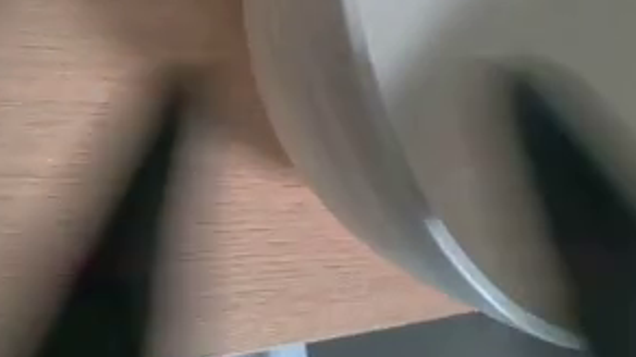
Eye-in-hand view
Which of the point at x=231, y=247 or the point at x=369, y=266 is the shorter distance from the camera? The point at x=231, y=247.
Which of the point at x=630, y=11 or the point at x=64, y=140 is the shorter distance from the camera? The point at x=64, y=140.
Which of the point at x=299, y=318 or the point at x=608, y=35 is the shorter distance from the camera? The point at x=299, y=318.
Does the point at x=380, y=279 lie beyond 0.09 m of the camera? Yes.
Say how far the point at x=299, y=318 is from the point at x=630, y=11. (Unit: meters) 0.127 m.
How far is the point at x=380, y=279 from the point at x=64, y=140? (Unit: meters) 0.091 m.
